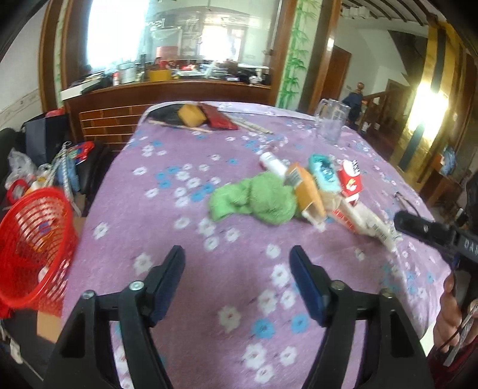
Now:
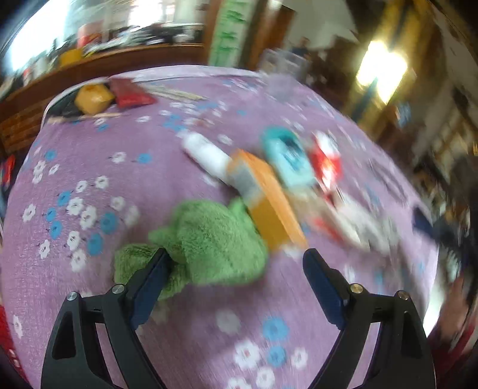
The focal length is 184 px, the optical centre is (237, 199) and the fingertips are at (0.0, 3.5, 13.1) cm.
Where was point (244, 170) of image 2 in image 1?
[294, 171]
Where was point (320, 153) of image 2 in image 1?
[345, 172]
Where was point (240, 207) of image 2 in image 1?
[291, 189]
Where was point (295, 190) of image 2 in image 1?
[325, 192]
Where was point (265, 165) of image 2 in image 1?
[308, 174]
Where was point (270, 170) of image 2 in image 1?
[311, 176]
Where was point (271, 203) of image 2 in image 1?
[309, 188]
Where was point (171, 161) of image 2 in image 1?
[252, 166]
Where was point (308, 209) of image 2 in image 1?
[333, 205]
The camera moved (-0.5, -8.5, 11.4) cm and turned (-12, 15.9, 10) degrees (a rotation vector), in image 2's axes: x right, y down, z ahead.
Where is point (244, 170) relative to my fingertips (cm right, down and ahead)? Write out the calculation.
Match in image 1: (294, 171)
Lens distortion: small
Without the rotation = (294, 171) rotated by (12, -15.9, -10) degrees = (234, 126)
Disparity in y = 126 - 170 = -44 px
Pixels from centre = 126 - 199 = -73 px
Depth = (focal length * move down - pixels from centre * move ahead) / disparity = (184 * (-8.5) - (-73) * 11.4) / (-44) = (-1564 - (-832.2)) / (-44) = -731.8 / (-44) = 16.6 cm
Right of the camera = (x - centre x) * depth / focal length = (244 - 237) * 16.6 / 184 = 0.6 cm
Down from the camera = (y - centre y) * depth / focal length = (170 - 199) * 16.6 / 184 = -2.6 cm
From the fingertips = (right, down, depth) - fingertips = (0.6, -2.6, 16.6) - (0.0, 3.5, 13.1) = (0.6, -6.1, 3.5) cm
Is that point where the fingertips would close? no
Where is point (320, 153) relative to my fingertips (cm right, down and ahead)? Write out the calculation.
Match in image 1: (345, 172)
Lens distortion: too large to triangulate
Depth by eye: about 20.2 cm
Right of the camera: about 10.1 cm
Down from the camera: about -5.6 cm
From the fingertips = (right, down, depth) - fingertips = (10.1, -5.6, 20.2) - (0.0, 3.5, 13.1) = (10.1, -9.1, 7.1) cm
Is that point where the fingertips would close? no
